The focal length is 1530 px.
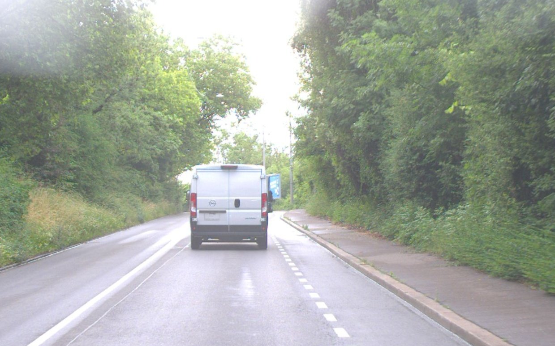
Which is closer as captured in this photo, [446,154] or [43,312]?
[43,312]

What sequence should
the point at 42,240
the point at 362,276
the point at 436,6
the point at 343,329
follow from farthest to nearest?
the point at 42,240
the point at 436,6
the point at 362,276
the point at 343,329

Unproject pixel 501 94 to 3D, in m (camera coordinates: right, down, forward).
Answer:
(3.70, -1.29, 25.49)

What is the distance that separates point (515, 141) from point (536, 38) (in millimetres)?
6478

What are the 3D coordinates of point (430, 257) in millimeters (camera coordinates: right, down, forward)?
(3027, 1658, 30408)

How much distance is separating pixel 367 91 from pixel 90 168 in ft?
90.6

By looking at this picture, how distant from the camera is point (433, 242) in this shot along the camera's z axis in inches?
1348

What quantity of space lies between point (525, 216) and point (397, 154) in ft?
58.7

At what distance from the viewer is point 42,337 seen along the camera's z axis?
16293 mm

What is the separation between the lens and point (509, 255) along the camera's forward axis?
22.0 meters

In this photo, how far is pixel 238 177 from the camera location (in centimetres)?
3910

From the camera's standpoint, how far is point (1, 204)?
38068mm

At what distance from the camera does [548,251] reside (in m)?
21.7

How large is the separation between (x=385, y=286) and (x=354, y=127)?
2445cm

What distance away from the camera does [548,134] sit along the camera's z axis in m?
24.1

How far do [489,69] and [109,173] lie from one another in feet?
167

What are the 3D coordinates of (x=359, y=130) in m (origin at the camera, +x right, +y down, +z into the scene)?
(2.57, -1.32, 48.40)

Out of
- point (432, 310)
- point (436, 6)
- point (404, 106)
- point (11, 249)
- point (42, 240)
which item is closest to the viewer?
point (432, 310)

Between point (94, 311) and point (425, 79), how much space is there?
17.4 metres

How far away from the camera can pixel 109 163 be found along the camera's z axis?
2857 inches

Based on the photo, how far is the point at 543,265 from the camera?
68.7 ft

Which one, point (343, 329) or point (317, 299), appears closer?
point (343, 329)

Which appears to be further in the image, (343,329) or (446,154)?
(446,154)
